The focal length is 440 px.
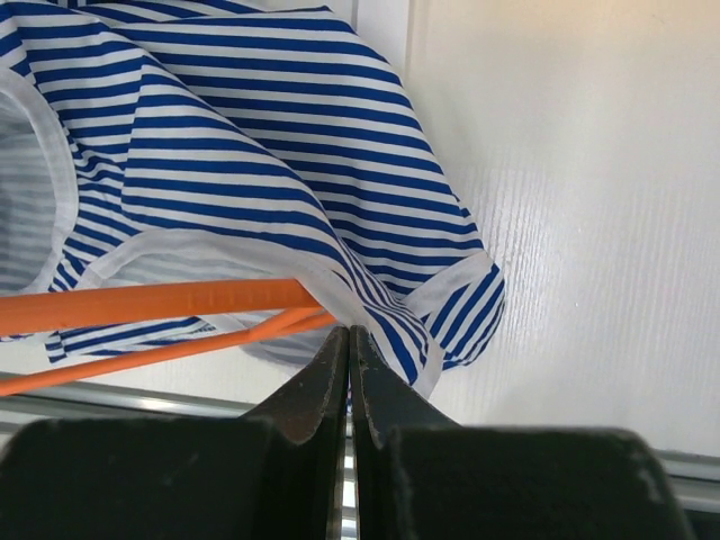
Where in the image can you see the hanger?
(147, 307)

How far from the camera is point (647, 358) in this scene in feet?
0.91

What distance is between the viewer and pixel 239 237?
0.706 ft

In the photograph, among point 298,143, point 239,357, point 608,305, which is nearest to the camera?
point 298,143

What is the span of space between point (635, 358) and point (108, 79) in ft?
1.15

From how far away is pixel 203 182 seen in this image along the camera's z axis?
0.708 ft

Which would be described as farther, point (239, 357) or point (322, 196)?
point (239, 357)

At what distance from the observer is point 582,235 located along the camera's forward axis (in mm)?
271

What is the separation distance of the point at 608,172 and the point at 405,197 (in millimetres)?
127

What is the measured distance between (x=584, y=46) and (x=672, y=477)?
280 mm

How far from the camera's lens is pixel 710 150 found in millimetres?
256

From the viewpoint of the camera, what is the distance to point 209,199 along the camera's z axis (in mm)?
217

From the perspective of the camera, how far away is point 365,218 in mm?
253

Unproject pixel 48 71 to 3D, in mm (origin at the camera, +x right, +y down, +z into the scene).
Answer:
(-165, -108, 232)

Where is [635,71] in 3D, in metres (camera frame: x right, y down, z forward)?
(0.160, -0.118, 0.253)

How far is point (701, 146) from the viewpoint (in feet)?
0.84

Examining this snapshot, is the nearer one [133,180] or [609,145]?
[133,180]
